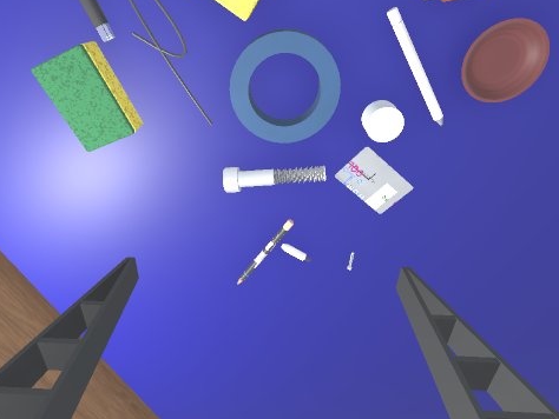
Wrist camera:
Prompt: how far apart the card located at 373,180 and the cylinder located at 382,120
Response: around 90 millimeters

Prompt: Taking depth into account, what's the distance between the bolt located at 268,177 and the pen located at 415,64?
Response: around 195 millimeters

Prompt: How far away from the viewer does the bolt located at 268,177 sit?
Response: around 417 millimeters

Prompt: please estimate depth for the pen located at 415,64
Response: around 360 millimeters

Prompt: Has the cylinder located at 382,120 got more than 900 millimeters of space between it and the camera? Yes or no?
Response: no

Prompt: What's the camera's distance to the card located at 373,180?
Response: around 445 millimeters

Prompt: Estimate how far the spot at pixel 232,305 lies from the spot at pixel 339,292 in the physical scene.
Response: around 170 millimeters

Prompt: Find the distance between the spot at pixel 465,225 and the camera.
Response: around 481 millimeters

